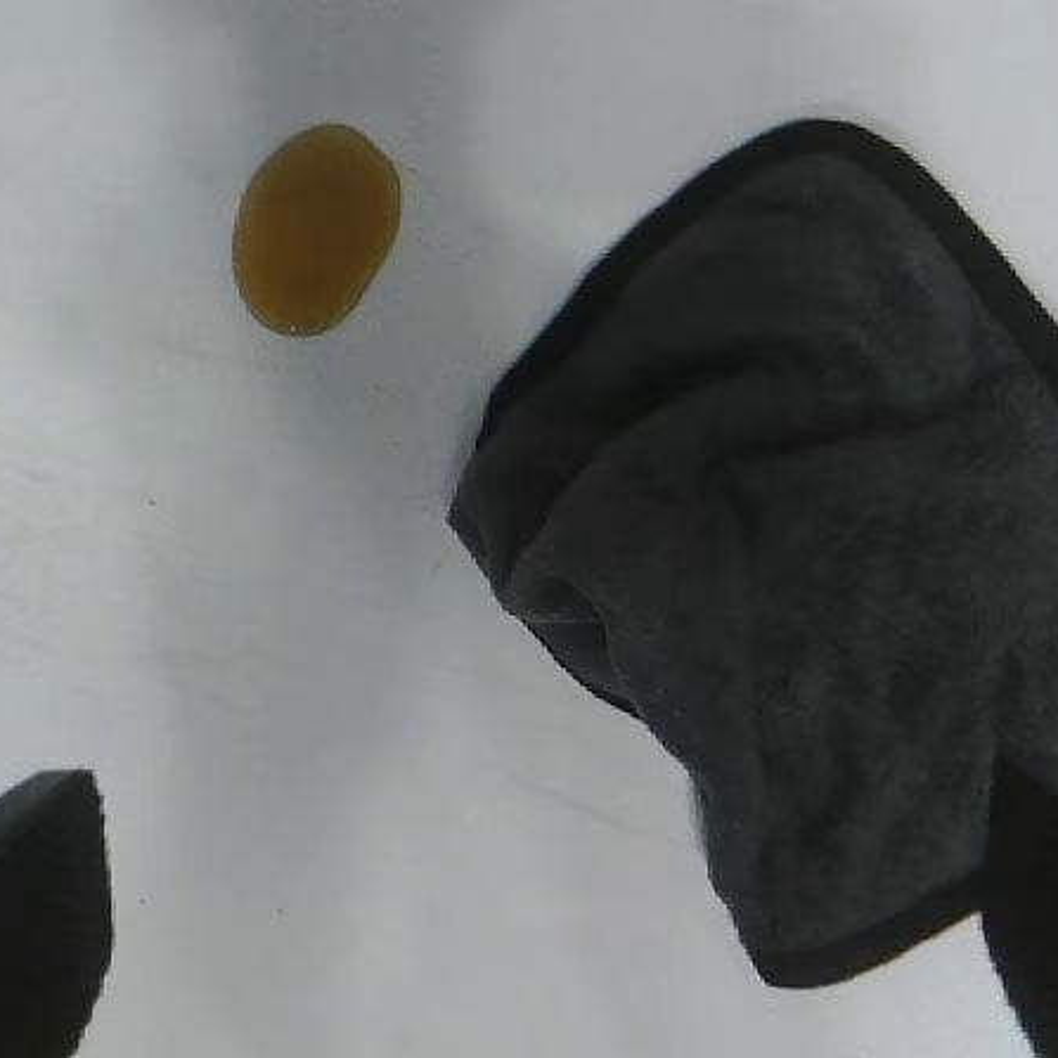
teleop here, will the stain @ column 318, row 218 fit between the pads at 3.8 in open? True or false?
True.
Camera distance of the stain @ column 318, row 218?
The camera is 12.1 in from the stain @ column 318, row 218.
